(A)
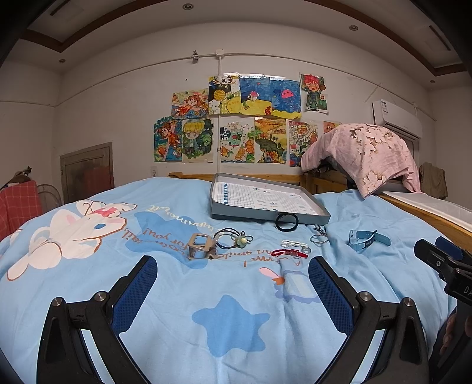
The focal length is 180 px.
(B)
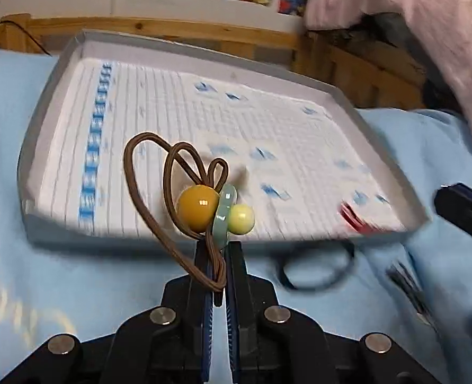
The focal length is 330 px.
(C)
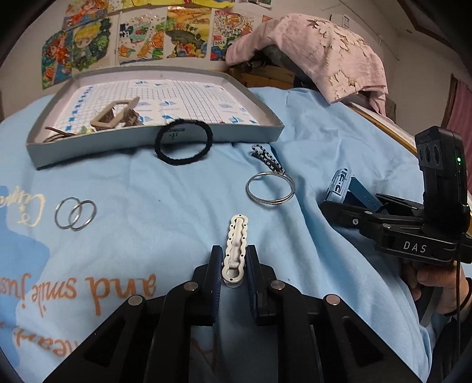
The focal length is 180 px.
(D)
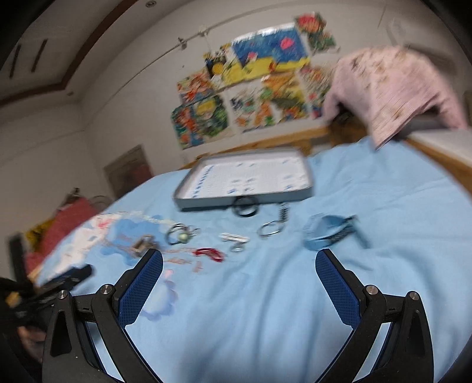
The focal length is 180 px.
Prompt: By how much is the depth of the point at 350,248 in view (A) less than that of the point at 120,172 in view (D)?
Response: 1.584m.

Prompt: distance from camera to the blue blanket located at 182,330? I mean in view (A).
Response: 0.152m.

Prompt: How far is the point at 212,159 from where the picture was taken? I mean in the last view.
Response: 0.640m.

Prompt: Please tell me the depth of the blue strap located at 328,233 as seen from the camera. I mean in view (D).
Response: 0.235m.

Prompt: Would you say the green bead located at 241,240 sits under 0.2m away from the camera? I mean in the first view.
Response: No.

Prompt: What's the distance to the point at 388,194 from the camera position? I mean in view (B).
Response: 0.342m.

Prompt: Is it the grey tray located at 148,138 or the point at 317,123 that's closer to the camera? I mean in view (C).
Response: The grey tray located at 148,138.

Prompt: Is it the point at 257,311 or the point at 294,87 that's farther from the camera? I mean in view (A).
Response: The point at 294,87.

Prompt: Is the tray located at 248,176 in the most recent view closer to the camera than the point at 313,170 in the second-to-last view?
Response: No.

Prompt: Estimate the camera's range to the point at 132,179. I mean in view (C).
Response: 0.147m.

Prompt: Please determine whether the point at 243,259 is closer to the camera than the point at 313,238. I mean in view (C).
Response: Yes.

